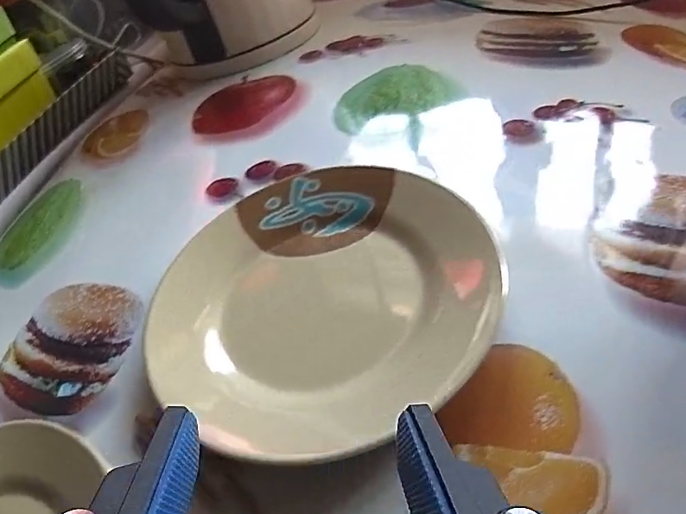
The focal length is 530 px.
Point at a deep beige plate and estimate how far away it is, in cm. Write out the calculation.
Pixel: (344, 296)
Endpoints: (175, 404), (480, 219)
Size in pixels = √((480 - 175)² + (404 - 219)²) = 357 px
Actual size ≈ 14.0 cm
Depth = focal length · actual size / size in pixels = 530 · 14.0 / 357 = 20.8 cm
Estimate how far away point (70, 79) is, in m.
0.51
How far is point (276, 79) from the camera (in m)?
0.40
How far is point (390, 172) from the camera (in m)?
0.24
